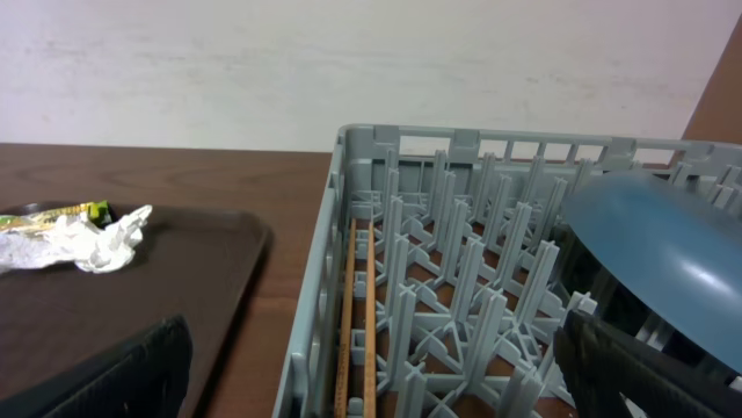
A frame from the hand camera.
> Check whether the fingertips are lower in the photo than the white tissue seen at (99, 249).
Yes.
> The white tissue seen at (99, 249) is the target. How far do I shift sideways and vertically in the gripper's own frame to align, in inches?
Shift 9.9in left and 4.2in down.
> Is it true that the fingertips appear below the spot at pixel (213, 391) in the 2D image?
No.
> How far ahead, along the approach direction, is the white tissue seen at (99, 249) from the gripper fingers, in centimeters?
22.6cm more.
